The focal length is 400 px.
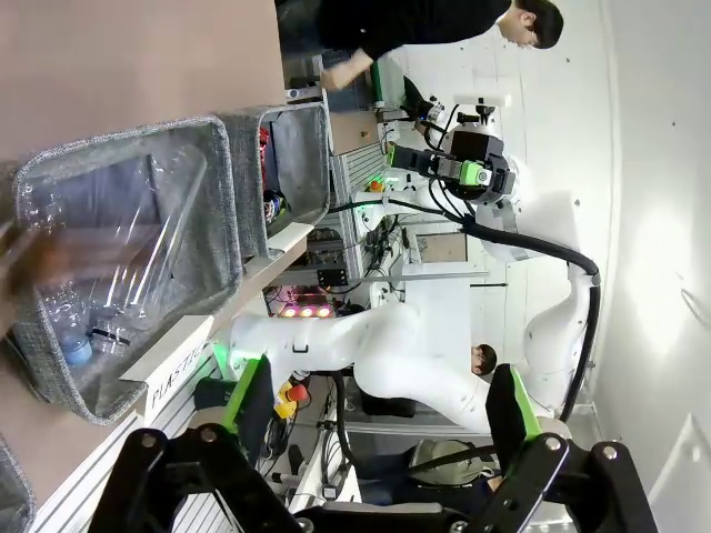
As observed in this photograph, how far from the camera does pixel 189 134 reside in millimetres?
448

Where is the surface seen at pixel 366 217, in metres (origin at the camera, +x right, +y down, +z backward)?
(0.012, -0.346, -1.954)

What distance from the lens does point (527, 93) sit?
3106 mm

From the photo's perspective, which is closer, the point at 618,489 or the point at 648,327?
the point at 618,489

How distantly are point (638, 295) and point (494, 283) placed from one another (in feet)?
4.723

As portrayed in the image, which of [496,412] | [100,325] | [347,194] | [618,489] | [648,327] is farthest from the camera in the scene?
[648,327]

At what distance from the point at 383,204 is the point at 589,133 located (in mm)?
2445

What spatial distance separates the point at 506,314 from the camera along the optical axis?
3970mm

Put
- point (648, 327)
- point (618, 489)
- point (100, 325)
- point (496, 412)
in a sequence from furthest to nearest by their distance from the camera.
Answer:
point (648, 327) > point (100, 325) > point (496, 412) > point (618, 489)

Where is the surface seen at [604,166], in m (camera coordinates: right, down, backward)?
(2.233, -1.123, -3.136)

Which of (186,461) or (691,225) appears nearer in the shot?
(186,461)

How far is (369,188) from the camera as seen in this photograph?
213.9 centimetres

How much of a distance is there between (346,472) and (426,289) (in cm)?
117.5

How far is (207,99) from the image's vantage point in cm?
56.9

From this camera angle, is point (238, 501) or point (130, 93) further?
point (130, 93)

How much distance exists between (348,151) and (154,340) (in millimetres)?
1619

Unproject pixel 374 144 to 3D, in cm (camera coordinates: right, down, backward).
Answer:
(6.9, -87.6, -236.2)

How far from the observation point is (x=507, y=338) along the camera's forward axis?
4.074m

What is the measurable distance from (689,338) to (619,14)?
9.467ft

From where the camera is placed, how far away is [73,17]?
0.295 meters

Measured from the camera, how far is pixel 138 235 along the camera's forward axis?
429mm

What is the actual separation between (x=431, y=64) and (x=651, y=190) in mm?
2232

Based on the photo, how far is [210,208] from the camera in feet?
1.604
